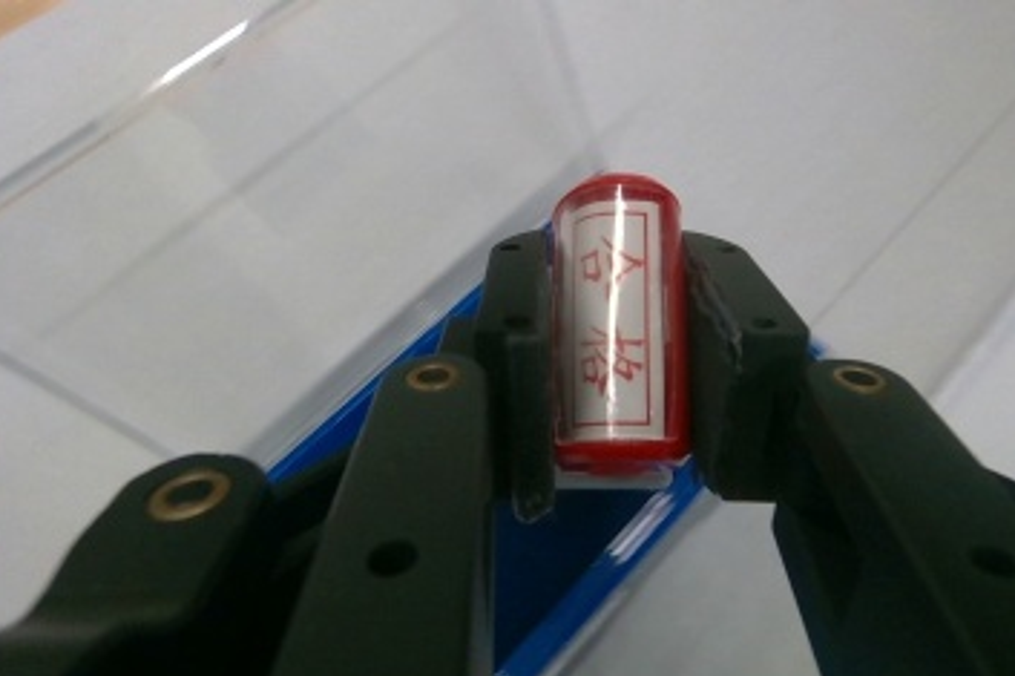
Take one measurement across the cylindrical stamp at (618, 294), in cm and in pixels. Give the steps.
Real size: about 5.0 cm
Edge pixels: (616, 173), (622, 473)
Size in the image = sqrt((622 - 616)^2 + (473 - 173)^2) = 300 px
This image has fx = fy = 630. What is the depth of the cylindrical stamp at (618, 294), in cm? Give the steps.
Depth = focal length * real size / size in the image = 630 * 5.0 / 300 = 10.5 cm
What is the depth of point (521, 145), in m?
0.213
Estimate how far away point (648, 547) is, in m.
0.150
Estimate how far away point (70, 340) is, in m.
0.191
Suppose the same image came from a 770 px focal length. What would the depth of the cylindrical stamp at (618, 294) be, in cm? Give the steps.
Depth = focal length * real size / size in the image = 770 * 5.0 / 300 = 12.8 cm
